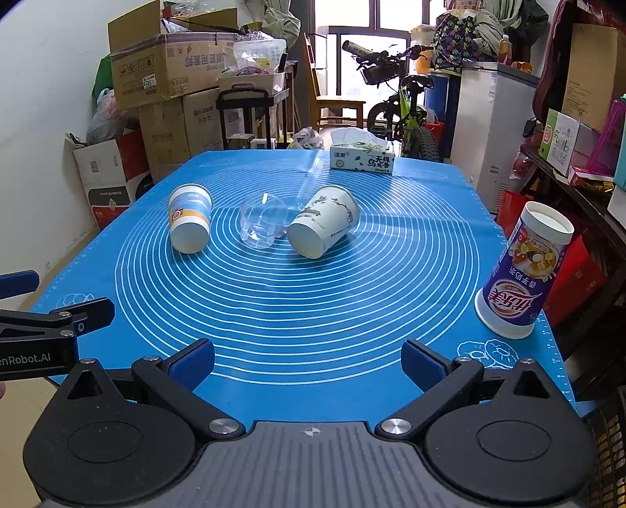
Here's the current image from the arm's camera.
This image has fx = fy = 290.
Give a pixel on a tissue box, and its distance along the optical axis in mm. Not visible? Then just say "NOT_FOUND". (x=362, y=158), 552 mm
Find the blue silicone mat. Give the pixel, then the depth in mm. Not visible? Then just say "NOT_FOUND". (x=313, y=297), 300 mm
How far from the camera would you say the surface at (x=442, y=218) is? Report lengths in mm. About 426 mm.
Locate the purple milk-tea cup with one point. Not visible? Then just say "NOT_FOUND". (x=522, y=272)
How much distance separates the camera from the blue-and-orange paper cup? Report lengths in mm. Not visible? Then just say "NOT_FOUND". About 334 mm.
